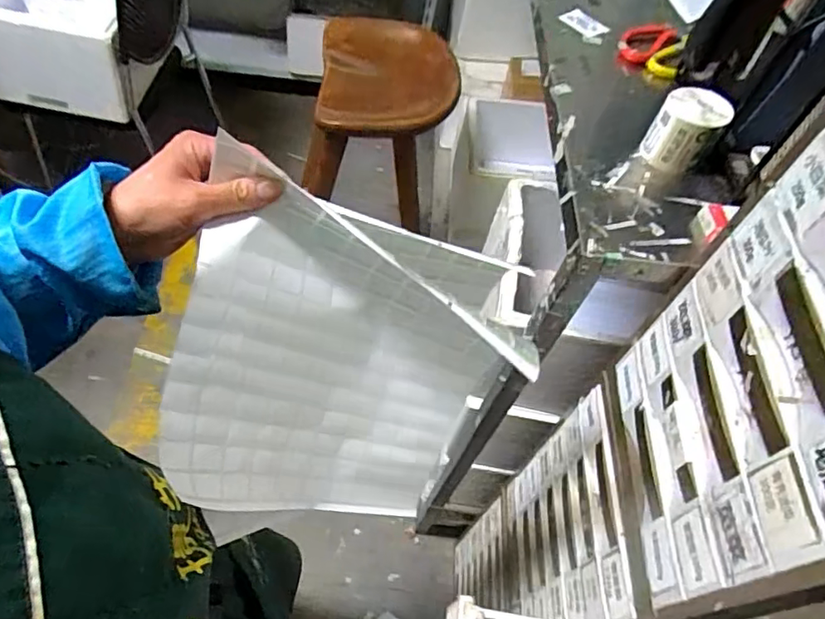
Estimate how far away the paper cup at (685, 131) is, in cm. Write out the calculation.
Endpoints: (718, 93), (649, 168)
Actual size ≈ 11.1 cm
Size in pixels = √((718 - 649)² + (168 - 93)²) = 102 px
Focal length ≈ 560 px
Depth = focal length × actual size / size in pixels = 560 × 11.1 / 102 = 60.9 cm
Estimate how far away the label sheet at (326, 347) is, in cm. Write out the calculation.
Endpoints: (222, 131), (222, 512)
Actual size ≈ 31.3 cm
Size in pixels = 512 - 131 = 381 px
Depth = focal length × actual size / size in pixels = 560 × 31.3 / 381 = 46.0 cm
